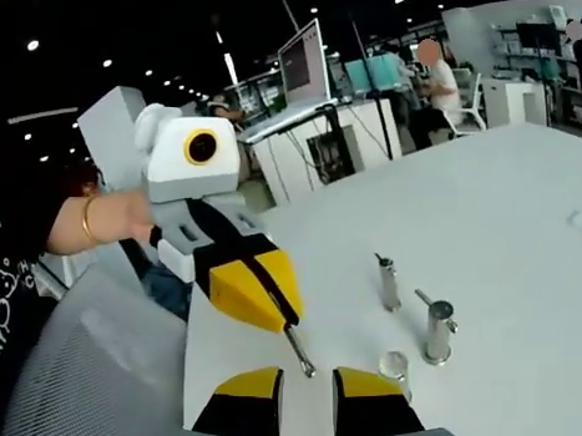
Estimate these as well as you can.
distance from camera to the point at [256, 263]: 0.152 meters
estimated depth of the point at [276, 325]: 0.122 meters
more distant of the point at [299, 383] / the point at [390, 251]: The point at [390, 251]
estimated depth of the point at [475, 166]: 0.465 meters
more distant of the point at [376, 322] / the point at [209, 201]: The point at [376, 322]
